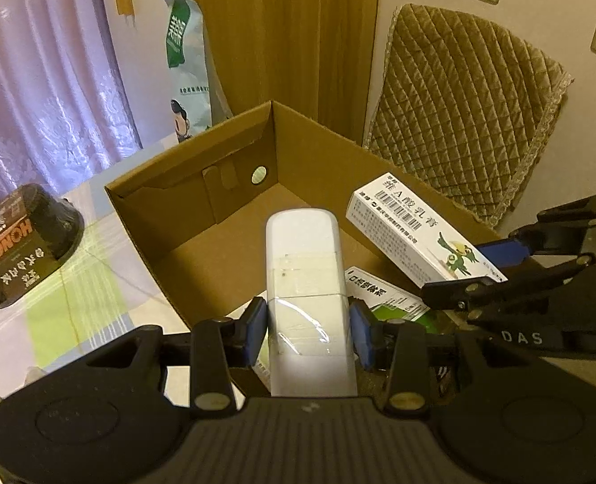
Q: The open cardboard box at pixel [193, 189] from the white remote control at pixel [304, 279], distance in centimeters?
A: 23.8 cm.
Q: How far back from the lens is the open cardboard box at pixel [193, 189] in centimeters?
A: 35.0 cm.
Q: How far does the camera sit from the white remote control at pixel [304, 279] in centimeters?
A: 15.7 cm.
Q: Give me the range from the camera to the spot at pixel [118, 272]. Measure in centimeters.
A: 36.6 cm.
